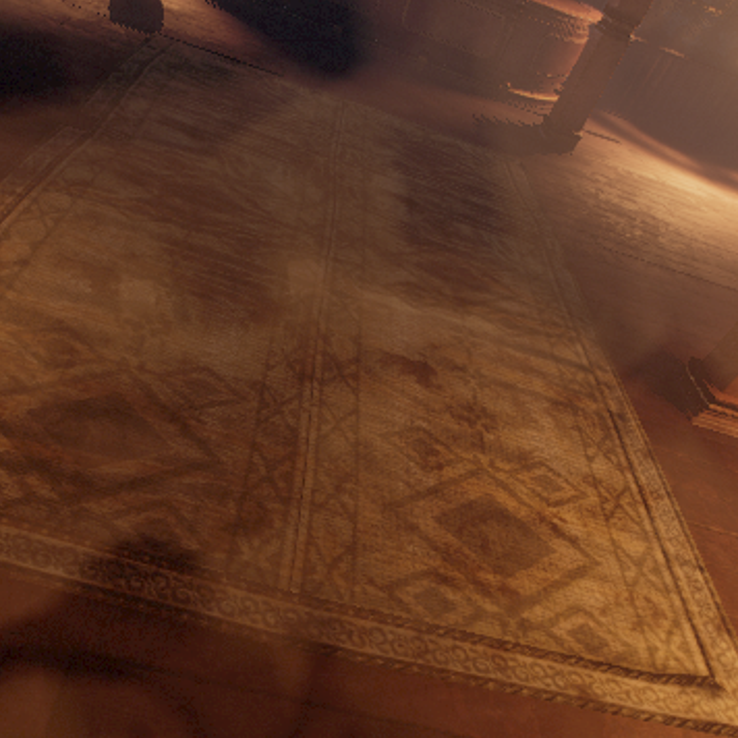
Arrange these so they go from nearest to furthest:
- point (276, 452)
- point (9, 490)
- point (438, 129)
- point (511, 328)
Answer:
point (9, 490), point (276, 452), point (511, 328), point (438, 129)

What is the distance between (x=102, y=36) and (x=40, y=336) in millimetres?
4076

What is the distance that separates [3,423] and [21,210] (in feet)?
4.77

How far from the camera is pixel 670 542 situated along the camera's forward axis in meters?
2.92

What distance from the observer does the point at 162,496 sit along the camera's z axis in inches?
83.5

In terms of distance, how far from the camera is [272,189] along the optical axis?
14.2ft

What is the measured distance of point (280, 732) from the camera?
166 centimetres

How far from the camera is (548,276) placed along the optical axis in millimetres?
4718

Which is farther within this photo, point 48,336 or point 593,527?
point 593,527

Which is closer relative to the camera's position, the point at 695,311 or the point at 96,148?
the point at 96,148

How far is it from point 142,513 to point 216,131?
3.43 meters

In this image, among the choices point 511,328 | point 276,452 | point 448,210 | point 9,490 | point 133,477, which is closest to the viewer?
point 9,490

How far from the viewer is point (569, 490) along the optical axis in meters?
2.95

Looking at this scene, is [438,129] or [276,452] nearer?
[276,452]

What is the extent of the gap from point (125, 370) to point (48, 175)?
62.2 inches

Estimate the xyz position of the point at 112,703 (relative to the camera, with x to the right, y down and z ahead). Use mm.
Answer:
(-665, 869, 1556)

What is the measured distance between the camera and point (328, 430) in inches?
106

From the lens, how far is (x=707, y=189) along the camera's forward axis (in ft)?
27.8

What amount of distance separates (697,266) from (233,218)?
4.13 m

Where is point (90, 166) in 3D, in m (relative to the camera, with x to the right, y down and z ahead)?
(-1.56, -1.10, 3.73)

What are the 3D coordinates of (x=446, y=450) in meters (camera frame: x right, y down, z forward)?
(0.32, 0.37, 2.86)

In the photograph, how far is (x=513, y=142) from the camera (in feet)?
23.8

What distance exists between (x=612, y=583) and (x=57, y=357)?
2.31m
